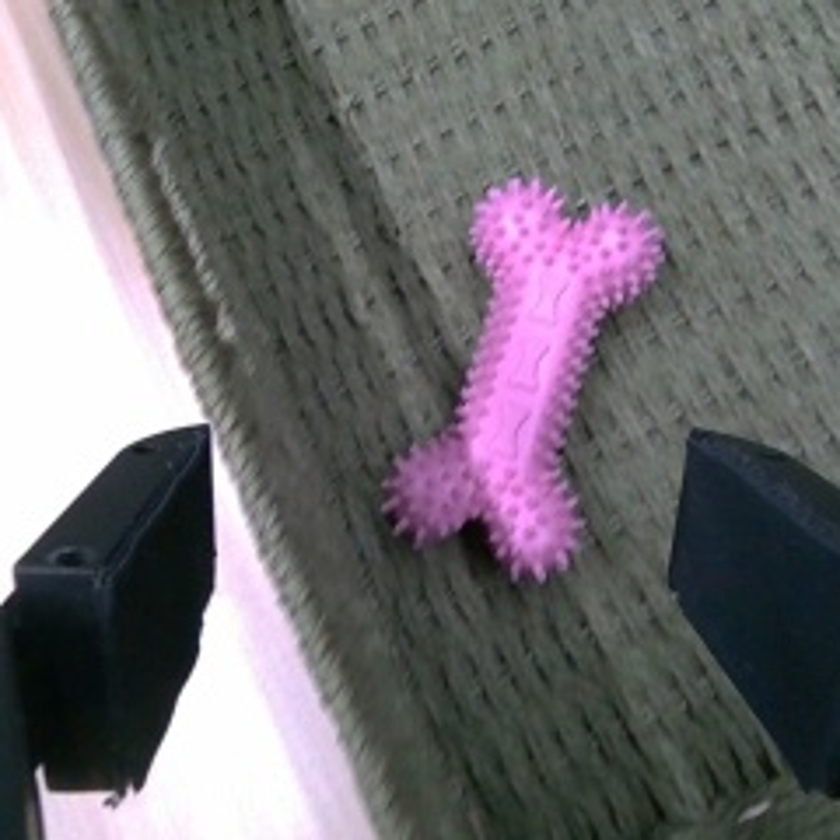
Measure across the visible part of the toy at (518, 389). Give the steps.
Actual size ~ 9.7 cm
Endpoints: (480, 523), (570, 214)
Size in pixels = sqrt((570 - 480)**2 + (523 - 214)**2) = 322 px
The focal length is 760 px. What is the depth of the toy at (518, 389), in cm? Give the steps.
Distance = focal length * actual size / size in pixels = 760 * 9.7 / 322 = 22.9 cm
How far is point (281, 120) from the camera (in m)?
0.279
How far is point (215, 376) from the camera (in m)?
0.139
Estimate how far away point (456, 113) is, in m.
0.271
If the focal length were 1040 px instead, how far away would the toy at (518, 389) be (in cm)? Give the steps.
Distance = focal length * actual size / size in pixels = 1040 * 9.7 / 322 = 31.3 cm
